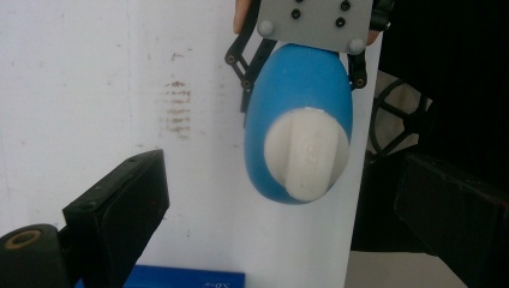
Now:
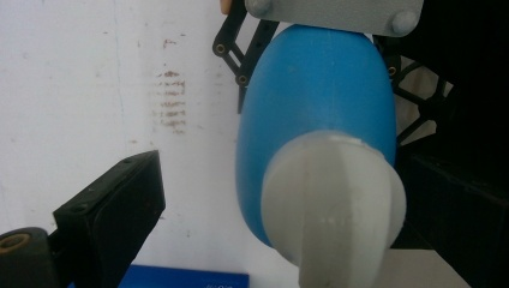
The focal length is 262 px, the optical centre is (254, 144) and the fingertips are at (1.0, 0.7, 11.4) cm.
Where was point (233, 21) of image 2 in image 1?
[242, 38]
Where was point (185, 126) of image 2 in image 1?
[189, 132]
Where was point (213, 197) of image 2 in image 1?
[213, 198]
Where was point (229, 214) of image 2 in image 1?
[228, 214]
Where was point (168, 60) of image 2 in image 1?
[176, 72]
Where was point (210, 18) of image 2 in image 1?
[215, 35]
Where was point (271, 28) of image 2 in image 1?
[271, 45]
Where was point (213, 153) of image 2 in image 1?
[214, 157]
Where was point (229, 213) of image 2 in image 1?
[228, 213]
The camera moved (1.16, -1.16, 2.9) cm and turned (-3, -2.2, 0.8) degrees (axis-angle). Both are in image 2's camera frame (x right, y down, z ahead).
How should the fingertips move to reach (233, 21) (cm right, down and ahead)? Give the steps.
Match in image 1: (242, 38)
Lens distortion: small
With the camera's turn undone = (242, 38) rotated by (3, 2.2, -0.8) degrees = (250, 22)
Shift in x = 250 - 233 = 17 px
Pixels from centre = 250 - 254 = -4 px
Depth = (focal length * move right - pixels from centre * move ahead) / shift = (262 * 1.16 - (-4) * 2.9) / 17 = (303.92 - (-11.6)) / 17 = 315.52 / 17 = 18.6 cm
Right of the camera = (x - centre x) * depth / focal length = (233 - 254) * 18.6 / 262 = -1.5 cm
Down from the camera = (y - centre y) * depth / focal length = (21 - 144) * 18.6 / 262 = -8.7 cm
From the fingertips = (right, down, depth) - fingertips = (-1.5, -8.7, 18.6) - (1.0, 0.7, 11.4) = (-2.5, -9.4, 7.2) cm
Would closing now pinch that exact spot? no
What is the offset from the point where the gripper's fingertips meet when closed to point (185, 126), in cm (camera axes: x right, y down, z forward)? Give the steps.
Match in image 1: (189, 132)
Lens distortion: small
With the camera's turn undone = (189, 132) rotated by (3, 2.2, -0.8) degrees = (199, 119)
Shift in x = 199 - 185 = 14 px
Pixels from centre = 199 - 254 = -55 px
Depth = (focal length * move right - pixels from centre * move ahead) / shift = (262 * 1.16 - (-55) * 2.9) / 14 = (303.92 - (-159.5)) / 14 = 463.42 / 14 = 33.1 cm
Right of the camera = (x - centre x) * depth / focal length = (185 - 254) * 33.1 / 262 = -8.7 cm
Down from the camera = (y - centre y) * depth / focal length = (126 - 144) * 33.1 / 262 = -2.3 cm
From the fingertips = (right, down, depth) - fingertips = (-8.7, -2.3, 33.1) - (1.0, 0.7, 11.4) = (-9.7, -3.0, 21.7) cm
Would closing now pinch that exact spot? no
